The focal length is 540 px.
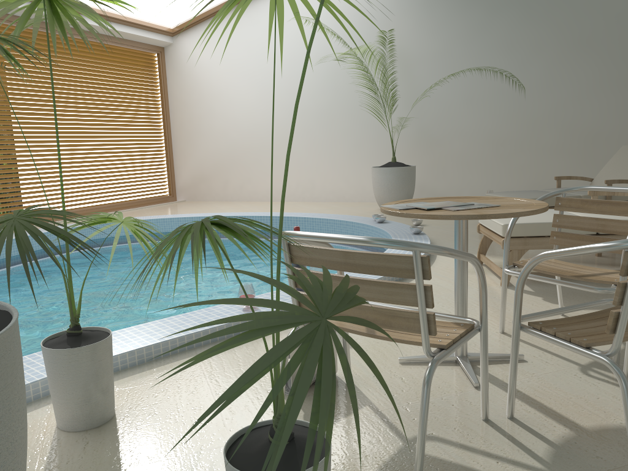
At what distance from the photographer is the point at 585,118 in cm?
775

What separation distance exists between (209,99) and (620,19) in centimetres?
685

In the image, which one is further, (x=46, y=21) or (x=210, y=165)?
(x=210, y=165)

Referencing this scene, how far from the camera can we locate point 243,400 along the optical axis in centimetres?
218

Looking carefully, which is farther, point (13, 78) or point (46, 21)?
point (13, 78)

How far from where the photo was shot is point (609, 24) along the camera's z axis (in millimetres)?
7446

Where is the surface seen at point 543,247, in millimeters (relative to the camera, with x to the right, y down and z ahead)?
(1532, 80, 3639)

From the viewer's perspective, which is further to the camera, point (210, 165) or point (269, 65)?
point (210, 165)

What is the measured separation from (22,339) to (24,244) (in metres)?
2.60

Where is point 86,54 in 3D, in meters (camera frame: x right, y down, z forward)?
(-3.87, -3.09, 9.26)

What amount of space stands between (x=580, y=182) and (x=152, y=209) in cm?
698

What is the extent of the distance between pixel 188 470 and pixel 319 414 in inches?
43.2

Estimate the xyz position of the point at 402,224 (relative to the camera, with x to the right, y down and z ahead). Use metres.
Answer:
(1.00, -0.13, 6.16)

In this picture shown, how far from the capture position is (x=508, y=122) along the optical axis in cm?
819

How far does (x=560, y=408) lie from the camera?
2019 mm

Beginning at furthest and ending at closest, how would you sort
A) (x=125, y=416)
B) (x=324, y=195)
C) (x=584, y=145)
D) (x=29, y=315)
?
1. (x=324, y=195)
2. (x=584, y=145)
3. (x=29, y=315)
4. (x=125, y=416)

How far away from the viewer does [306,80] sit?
9449 millimetres

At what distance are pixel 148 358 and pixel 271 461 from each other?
2.01m

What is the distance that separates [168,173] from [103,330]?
9.15 meters

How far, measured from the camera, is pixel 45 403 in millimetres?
2230

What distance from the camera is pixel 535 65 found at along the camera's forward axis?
7916 millimetres

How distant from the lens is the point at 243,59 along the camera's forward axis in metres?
9.91

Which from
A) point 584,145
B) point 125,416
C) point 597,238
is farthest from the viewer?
point 584,145
